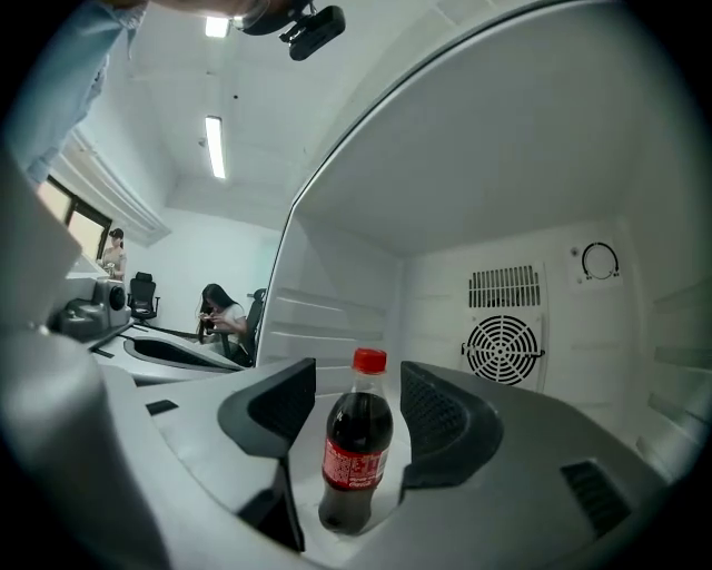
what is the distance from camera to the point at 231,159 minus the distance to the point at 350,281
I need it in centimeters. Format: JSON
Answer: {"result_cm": 197.8}
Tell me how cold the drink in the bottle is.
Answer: Can't tell its temperature from a photo.
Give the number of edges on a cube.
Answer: 12 edges
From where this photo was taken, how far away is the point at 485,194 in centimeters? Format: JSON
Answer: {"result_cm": 11.9}
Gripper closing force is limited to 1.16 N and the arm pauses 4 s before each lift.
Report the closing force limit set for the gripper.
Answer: The gripper closing force is limited to 1.16 N.
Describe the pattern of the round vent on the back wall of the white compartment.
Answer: It has concentric rings crossed by spokes, like a fan grille.
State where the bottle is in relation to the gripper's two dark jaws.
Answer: The bottle is between the two dark jaws.
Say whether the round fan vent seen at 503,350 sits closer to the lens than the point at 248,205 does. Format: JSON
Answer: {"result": true}
